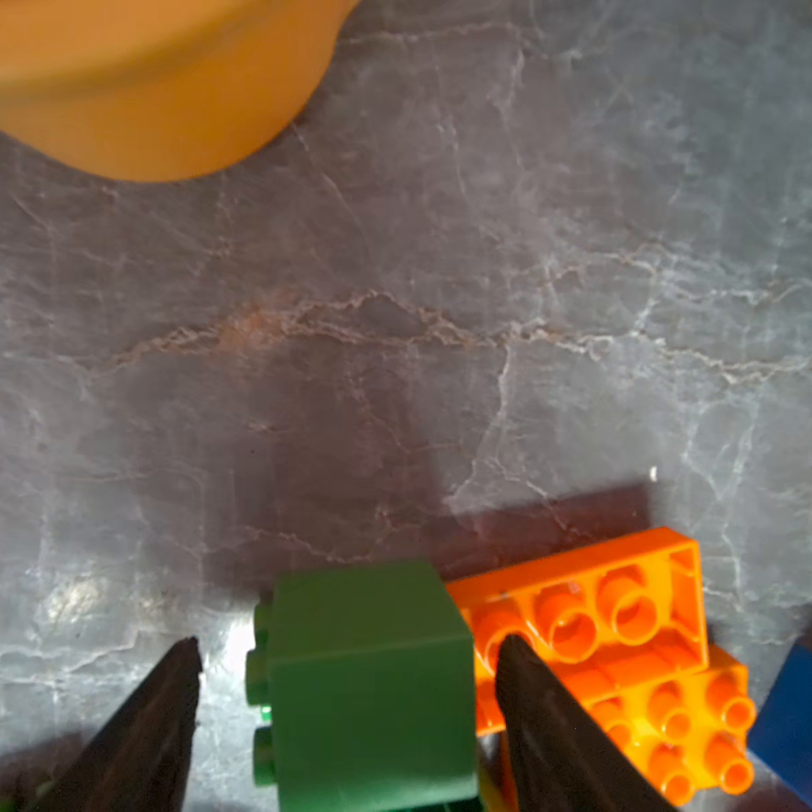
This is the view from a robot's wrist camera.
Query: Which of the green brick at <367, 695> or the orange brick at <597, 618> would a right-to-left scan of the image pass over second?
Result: the green brick
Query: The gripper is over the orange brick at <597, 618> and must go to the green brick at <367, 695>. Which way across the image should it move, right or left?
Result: left
